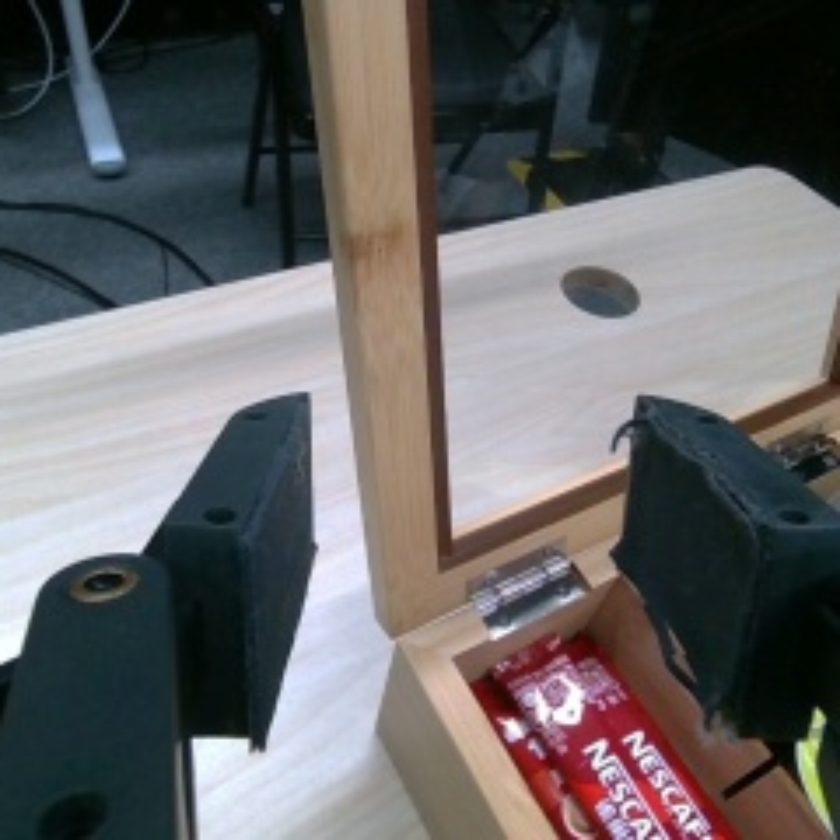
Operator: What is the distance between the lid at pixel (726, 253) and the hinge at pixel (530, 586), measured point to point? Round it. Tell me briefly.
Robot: It comes to 5 inches.
